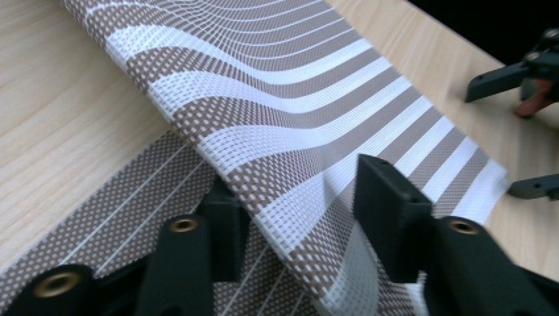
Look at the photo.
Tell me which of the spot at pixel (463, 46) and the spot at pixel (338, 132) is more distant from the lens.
The spot at pixel (463, 46).
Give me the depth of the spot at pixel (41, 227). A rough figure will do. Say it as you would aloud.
Twelve centimetres.
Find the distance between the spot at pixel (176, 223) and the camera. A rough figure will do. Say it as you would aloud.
Seven centimetres.
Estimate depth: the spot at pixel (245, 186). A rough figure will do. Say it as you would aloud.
Eight centimetres.
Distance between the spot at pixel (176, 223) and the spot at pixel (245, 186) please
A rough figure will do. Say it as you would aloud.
Two centimetres.
